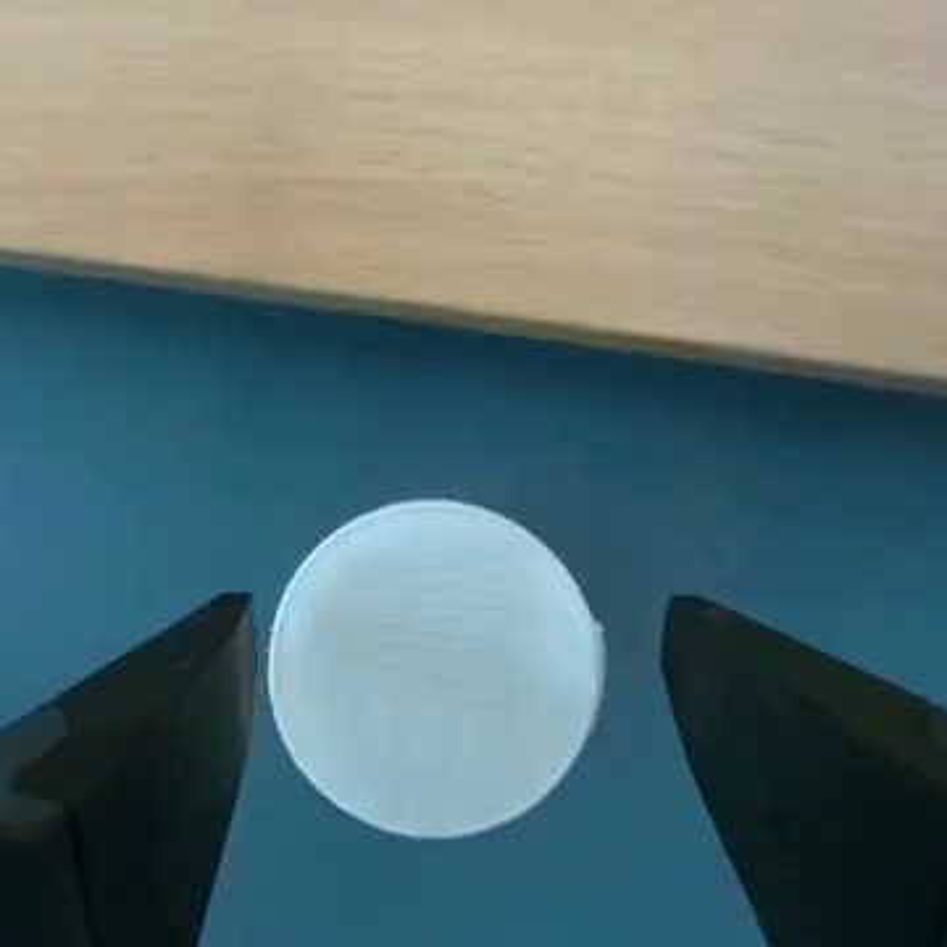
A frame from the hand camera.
The white cap is the target. How far do I shift sideways and vertically to align? Use a full sentence.
For the TCP to aim directly at the white cap, the required in-plane correction is 0.003 m left and 0.008 m down.
How far past the fingertips, in the pointing direction, is the white cap? Use a full sentence.
Counting only the direction the gripper points, the white cap is ahead of the jaw tips by 0.007 m.
